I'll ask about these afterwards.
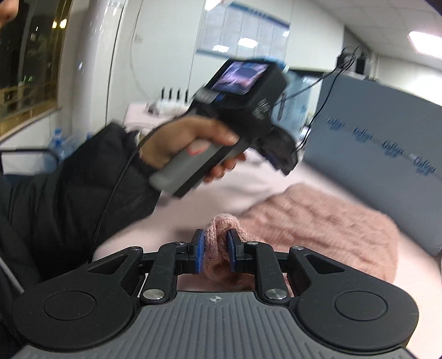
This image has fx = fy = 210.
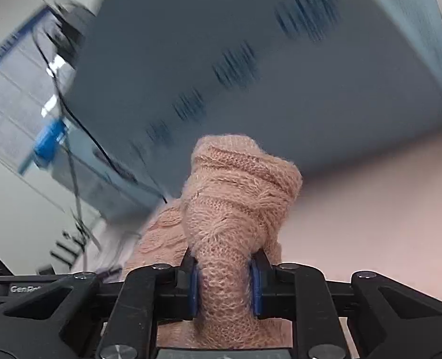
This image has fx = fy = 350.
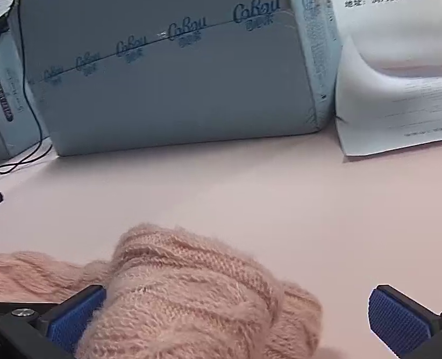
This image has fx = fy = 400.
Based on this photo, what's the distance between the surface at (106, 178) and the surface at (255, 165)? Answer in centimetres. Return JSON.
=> {"value_cm": 19.4}
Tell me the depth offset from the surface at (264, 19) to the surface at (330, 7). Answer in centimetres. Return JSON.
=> {"value_cm": 6.6}
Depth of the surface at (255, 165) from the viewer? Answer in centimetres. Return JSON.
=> {"value_cm": 38.6}
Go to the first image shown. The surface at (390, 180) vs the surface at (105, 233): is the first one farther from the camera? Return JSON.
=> {"value": true}
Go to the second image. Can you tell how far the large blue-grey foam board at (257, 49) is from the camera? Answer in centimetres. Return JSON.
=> {"value_cm": 23.8}
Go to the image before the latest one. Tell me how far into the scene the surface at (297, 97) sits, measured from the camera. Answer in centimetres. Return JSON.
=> {"value_cm": 26.2}
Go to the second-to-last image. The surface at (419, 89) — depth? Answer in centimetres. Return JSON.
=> {"value_cm": 20.5}
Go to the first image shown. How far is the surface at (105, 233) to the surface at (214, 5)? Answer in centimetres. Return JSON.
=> {"value_cm": 250.9}
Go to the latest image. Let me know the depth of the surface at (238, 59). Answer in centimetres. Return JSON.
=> {"value_cm": 40.8}
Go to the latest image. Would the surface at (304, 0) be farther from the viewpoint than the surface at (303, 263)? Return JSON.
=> {"value": true}
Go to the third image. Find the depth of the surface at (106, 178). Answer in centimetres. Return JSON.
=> {"value_cm": 47.7}
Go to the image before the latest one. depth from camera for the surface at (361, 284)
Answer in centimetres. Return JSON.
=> {"value_cm": 8.4}
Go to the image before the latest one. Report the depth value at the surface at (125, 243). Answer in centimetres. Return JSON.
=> {"value_cm": 82.7}
